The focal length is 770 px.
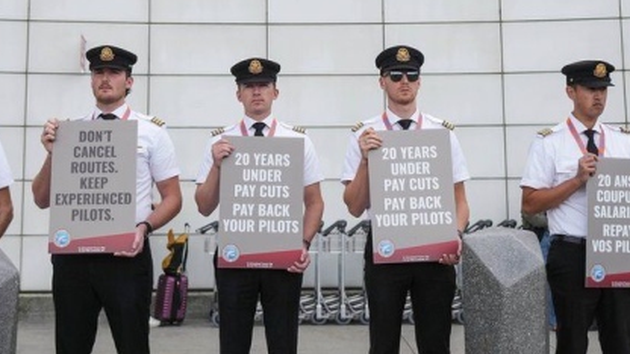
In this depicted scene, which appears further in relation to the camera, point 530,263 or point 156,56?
point 156,56

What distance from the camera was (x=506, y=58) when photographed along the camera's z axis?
422 inches

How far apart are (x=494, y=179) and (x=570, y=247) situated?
6.39m

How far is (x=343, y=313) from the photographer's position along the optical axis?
9.86 m

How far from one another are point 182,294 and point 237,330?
222 inches

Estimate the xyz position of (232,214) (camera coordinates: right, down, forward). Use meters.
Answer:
(-0.45, 0.20, 4.20)

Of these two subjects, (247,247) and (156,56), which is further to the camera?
(156,56)

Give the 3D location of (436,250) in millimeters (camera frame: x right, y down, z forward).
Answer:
(644, 391, 4106)

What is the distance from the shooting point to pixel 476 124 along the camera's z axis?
10.7 meters

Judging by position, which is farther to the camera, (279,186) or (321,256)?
(321,256)

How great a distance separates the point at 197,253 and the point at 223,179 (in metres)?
6.42

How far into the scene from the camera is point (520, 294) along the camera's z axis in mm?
3661

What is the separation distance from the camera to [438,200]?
4.16 m

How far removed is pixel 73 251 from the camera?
4133mm

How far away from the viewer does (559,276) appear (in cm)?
436

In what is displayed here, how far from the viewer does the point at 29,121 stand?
33.9ft

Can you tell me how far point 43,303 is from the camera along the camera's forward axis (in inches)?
392

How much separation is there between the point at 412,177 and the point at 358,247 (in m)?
6.10

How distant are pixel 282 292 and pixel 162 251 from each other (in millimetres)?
6515

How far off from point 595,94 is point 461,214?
1033mm

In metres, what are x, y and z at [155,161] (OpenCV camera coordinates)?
(-0.92, -0.09, 4.42)
